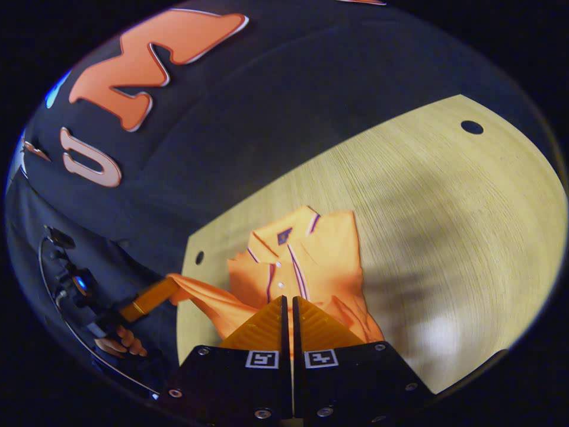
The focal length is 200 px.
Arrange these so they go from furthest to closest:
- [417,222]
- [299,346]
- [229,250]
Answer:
[229,250]
[417,222]
[299,346]

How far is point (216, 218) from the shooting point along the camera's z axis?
0.622 m

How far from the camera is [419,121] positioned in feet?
0.931

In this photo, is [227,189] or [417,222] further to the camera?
[227,189]

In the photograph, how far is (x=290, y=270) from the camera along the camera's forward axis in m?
0.306

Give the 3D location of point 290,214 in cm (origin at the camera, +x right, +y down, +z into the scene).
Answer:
(1.1, 0.2, 38.2)

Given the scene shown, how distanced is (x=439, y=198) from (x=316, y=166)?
0.285 metres

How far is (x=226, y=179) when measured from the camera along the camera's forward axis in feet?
1.604

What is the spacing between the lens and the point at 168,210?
0.568m

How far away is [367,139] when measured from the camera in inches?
14.33

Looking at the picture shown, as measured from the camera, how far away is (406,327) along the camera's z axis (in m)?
0.149

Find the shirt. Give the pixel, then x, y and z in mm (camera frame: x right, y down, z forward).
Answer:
[316, 261], at (49, 82, 277)

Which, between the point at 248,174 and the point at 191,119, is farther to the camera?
the point at 248,174

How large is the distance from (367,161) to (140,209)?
2.309ft

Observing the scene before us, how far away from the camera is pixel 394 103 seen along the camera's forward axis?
0.299 meters

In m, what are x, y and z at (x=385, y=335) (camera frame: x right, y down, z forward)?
(0.122, 0.164, 0.158)

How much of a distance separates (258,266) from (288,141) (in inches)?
12.17

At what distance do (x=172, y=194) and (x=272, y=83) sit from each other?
457 mm
